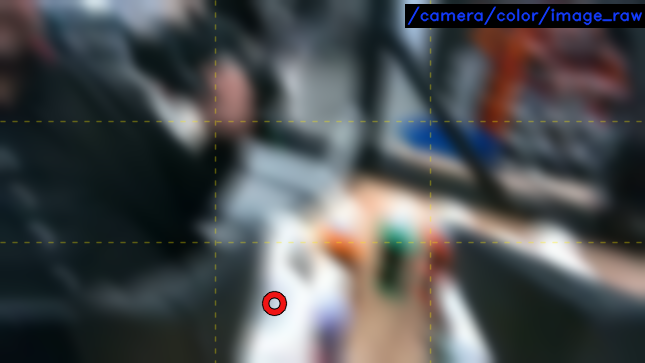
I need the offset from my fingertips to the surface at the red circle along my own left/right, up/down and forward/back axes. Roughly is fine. left: 3 centimetres / down: 3 centimetres / back: 0 centimetres
